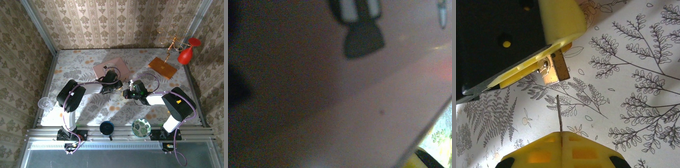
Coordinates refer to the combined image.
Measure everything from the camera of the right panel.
- What lateral offset separates the small brass-gold padlock at pixel (551, 70) from the gripper's fingertips (centimetres)?
- left 0.5 centimetres
- How much further along its pointing direction must the tool tip go to reach the level of the small brass-gold padlock at pixel (551, 70) (centimetres)?
- ~1.2 centimetres
- Relative to the claw's center line in the wrist camera, how far up or down is the small brass-gold padlock at pixel (551, 70) (centimetres)?
- up 4.0 centimetres
